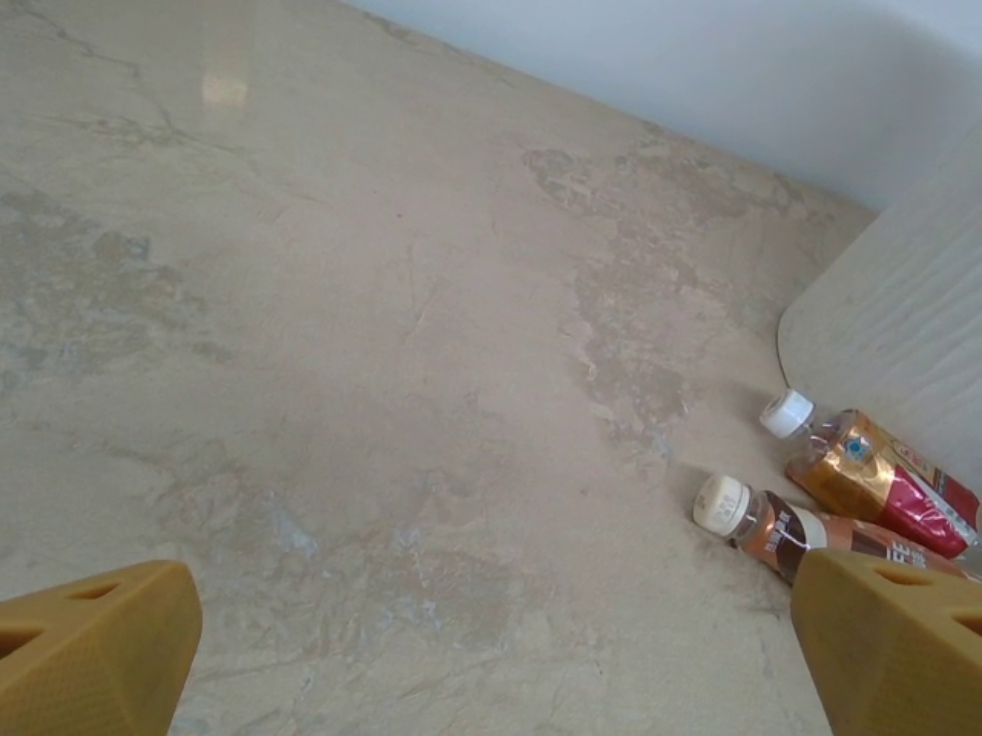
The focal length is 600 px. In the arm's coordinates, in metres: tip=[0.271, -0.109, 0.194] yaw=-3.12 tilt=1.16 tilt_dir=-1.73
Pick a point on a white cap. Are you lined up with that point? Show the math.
White cap: pixel (789, 413)
Spot straight below the gripper: (307, 729)
Offset right in the image ≈ 0.261 m
Offset up in the image ≈ 0.180 m
Image right, in the arm's axes = (cos(yaw), sin(yaw)) = (cos(-3.12), sin(-3.12)) = (-1.000, -0.022)
Image up, in the arm's axes = (-sin(yaw), cos(yaw)) = (0.022, -1.000)
Move = offset right · image right + offset up · image up = 0.261 · (-1.000, -0.022) + 0.180 · (0.022, -1.000) = (-0.257, -0.186) m
Goal = tip + move = (0.271, -0.109) + (-0.257, -0.186) = (0.014, -0.295) m
Length of the move = √((-0.257)² + (-0.186)²) = 0.317 m
Lined up (within 0.02 m)? 0.317 ≥ 0.02, so no
